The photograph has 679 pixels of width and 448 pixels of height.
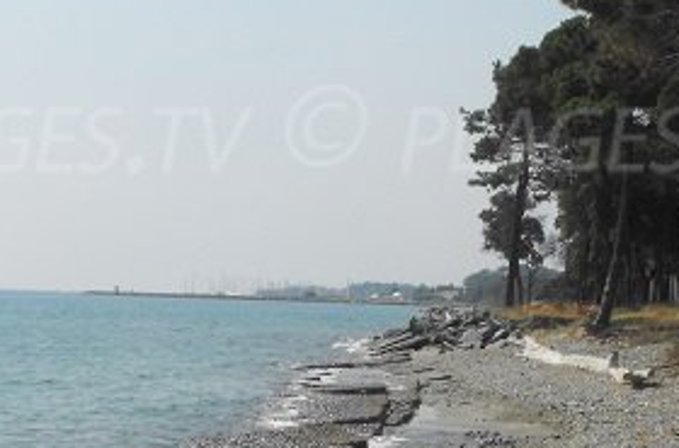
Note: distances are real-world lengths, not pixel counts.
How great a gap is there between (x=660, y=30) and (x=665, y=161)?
1720 centimetres

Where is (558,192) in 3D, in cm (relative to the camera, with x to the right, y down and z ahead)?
(1040, -149, 6386)

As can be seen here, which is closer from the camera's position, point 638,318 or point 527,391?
point 527,391

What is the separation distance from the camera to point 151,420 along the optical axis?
110ft

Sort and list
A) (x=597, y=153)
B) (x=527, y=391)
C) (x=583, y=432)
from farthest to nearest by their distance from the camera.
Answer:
1. (x=597, y=153)
2. (x=527, y=391)
3. (x=583, y=432)

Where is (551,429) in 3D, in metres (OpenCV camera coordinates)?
(3.78, 3.67, 24.12)

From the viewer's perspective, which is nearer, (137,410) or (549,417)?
(549,417)

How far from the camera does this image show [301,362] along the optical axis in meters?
60.2

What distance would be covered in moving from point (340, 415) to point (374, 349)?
116 ft

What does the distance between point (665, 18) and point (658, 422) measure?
824 centimetres

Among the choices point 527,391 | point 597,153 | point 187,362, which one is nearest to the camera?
point 527,391

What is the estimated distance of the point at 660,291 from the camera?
7933 cm

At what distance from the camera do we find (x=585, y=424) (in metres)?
23.7

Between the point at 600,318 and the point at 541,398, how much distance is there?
1670cm

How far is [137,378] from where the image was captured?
4996 centimetres

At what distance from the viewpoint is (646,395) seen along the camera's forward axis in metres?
26.1

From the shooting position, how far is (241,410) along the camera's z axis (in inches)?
1393

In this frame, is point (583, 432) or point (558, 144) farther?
point (558, 144)

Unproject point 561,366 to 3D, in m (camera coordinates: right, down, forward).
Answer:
(6.23, 4.01, 37.92)

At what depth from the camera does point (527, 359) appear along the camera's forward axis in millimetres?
43201

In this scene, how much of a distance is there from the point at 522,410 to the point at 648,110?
54.2ft

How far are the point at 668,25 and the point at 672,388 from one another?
23.4ft

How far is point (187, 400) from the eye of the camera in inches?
1541
